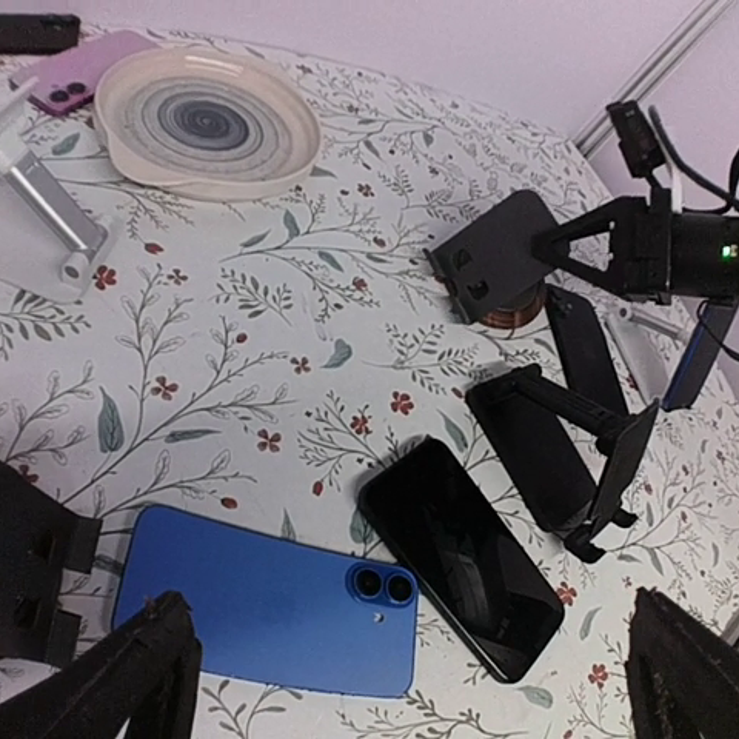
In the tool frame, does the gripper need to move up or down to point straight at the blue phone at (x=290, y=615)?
down
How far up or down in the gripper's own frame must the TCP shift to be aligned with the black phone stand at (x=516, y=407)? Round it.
down 0.10 meters
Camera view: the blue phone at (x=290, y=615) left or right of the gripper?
left
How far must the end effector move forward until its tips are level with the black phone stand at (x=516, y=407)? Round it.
0.26 meters
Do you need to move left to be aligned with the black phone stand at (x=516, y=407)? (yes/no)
no
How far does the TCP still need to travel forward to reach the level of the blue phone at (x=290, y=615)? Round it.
0.09 meters
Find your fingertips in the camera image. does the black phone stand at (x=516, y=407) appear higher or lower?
higher
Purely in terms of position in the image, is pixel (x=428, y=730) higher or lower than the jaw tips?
lower
